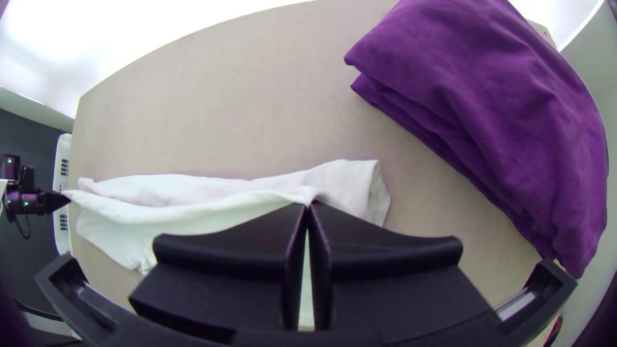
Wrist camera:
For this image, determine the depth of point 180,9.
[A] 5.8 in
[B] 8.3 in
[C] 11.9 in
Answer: C
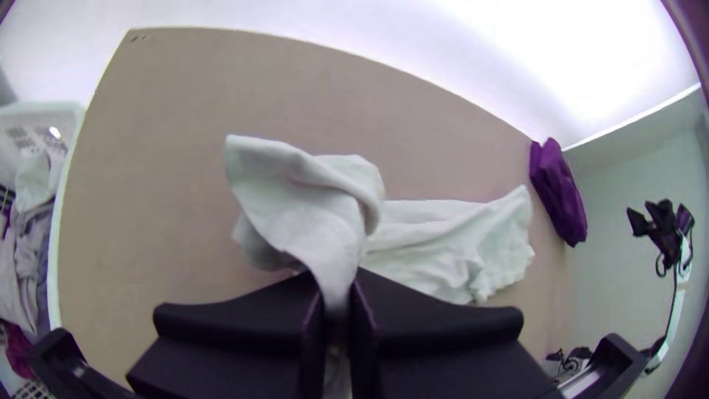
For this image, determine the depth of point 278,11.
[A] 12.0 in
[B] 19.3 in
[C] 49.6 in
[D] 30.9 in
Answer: A
